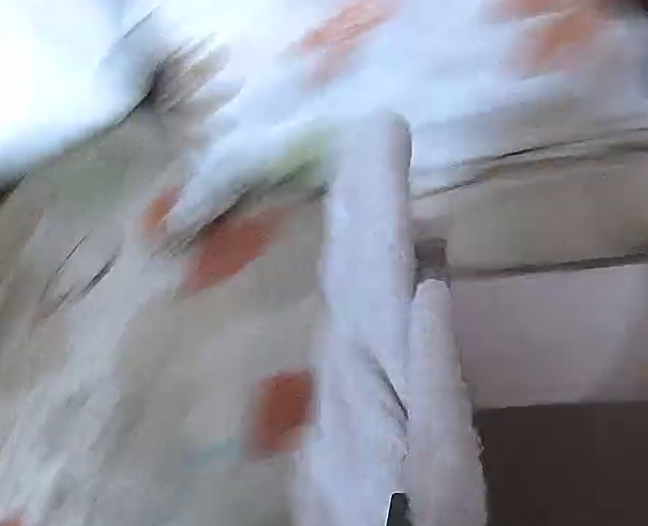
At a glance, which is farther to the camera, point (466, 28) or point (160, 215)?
point (160, 215)

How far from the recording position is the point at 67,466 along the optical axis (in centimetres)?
36.7

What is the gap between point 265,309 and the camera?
0.401 m

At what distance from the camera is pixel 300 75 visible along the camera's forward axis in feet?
1.430

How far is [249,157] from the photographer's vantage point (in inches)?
19.52

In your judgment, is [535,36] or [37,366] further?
[37,366]

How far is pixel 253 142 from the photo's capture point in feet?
1.609

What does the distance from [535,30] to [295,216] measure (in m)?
0.234

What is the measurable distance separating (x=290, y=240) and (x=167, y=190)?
22.9 centimetres

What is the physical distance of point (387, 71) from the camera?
0.405 m

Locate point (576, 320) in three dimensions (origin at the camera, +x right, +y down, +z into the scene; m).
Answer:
(0.132, 0.028, 0.275)

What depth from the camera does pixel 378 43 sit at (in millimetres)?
400

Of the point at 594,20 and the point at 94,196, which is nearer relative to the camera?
the point at 594,20

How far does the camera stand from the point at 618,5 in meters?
0.378

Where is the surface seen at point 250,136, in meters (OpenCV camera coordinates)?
(-0.067, -0.112, 0.491)

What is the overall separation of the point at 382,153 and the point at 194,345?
0.272 metres

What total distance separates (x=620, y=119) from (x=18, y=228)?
67.3 cm

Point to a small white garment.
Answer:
(439,392)
